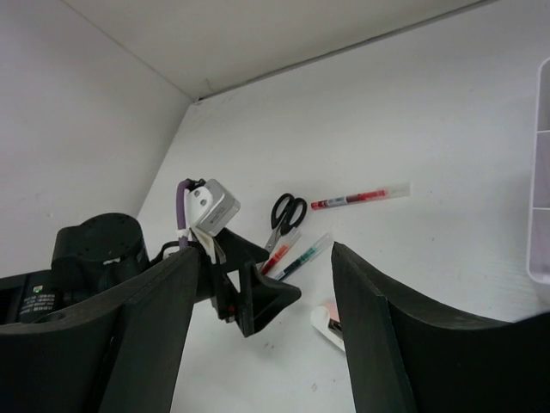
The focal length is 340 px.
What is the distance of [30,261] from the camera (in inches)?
28.70

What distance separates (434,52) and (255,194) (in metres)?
0.348

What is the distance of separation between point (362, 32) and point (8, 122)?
0.734 metres

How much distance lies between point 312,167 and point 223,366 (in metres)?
0.321

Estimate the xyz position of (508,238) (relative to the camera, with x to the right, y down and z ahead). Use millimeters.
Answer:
(223, 29, 323)

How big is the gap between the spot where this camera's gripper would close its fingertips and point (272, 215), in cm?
38.7

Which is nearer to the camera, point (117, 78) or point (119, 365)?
point (119, 365)

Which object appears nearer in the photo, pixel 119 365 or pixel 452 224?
pixel 119 365

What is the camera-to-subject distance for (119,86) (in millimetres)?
862

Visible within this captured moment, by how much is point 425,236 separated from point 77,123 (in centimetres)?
79.5

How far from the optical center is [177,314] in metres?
0.117

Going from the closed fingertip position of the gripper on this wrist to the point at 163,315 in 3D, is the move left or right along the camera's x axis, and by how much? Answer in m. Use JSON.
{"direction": "left", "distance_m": 0.029}

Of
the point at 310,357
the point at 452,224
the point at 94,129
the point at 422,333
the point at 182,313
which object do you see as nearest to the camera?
the point at 422,333

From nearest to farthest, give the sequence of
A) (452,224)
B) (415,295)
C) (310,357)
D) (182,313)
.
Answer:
(415,295)
(182,313)
(452,224)
(310,357)

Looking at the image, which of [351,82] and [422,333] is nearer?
[422,333]

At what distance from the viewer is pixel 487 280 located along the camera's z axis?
1.046 feet

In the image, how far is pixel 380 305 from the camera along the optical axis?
0.267 feet

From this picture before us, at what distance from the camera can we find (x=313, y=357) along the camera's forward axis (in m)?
0.397

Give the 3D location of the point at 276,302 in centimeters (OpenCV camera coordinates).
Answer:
(0.0, 10.4, 37.9)

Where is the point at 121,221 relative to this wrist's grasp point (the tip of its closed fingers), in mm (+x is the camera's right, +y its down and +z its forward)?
(-130, -8, 146)

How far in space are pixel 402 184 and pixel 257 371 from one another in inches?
11.87

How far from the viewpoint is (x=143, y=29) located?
774mm

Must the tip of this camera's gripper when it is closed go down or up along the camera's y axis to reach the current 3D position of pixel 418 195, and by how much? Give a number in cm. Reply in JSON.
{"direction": "up", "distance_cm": 3.5}

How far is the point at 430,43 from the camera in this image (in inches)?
19.42

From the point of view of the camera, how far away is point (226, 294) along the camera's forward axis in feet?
1.166

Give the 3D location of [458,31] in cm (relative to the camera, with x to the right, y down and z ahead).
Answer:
(25.5, -24.8, 46.9)

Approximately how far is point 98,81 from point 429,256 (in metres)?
0.842
